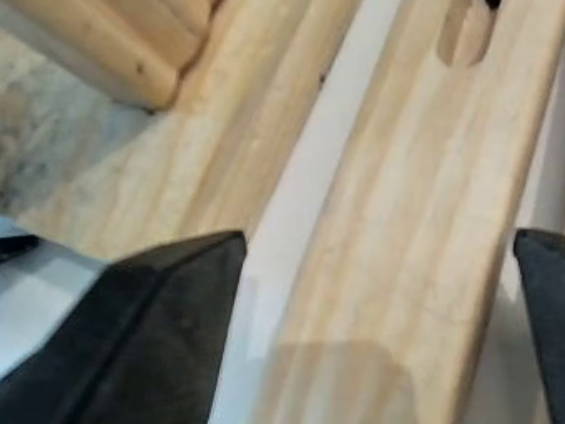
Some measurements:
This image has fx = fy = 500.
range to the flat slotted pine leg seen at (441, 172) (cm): 10
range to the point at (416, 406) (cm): 9
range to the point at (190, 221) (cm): 12
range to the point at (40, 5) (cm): 10
